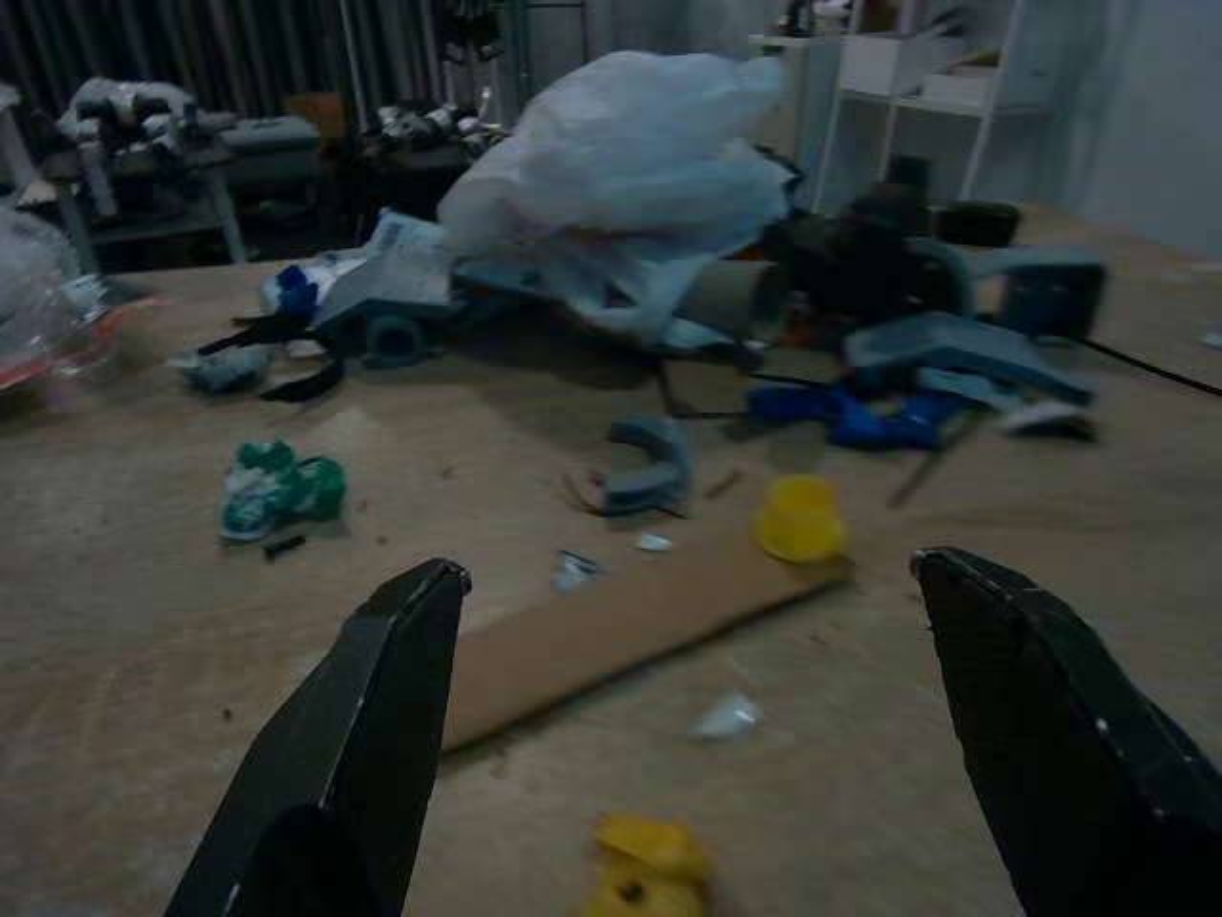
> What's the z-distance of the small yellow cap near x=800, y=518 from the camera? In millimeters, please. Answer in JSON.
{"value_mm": 283}
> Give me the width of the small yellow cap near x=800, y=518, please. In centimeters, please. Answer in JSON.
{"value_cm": 3.2}
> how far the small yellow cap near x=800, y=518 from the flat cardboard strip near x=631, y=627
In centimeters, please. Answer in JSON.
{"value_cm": 8.0}
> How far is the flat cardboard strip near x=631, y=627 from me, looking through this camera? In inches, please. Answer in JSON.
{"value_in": 9.6}
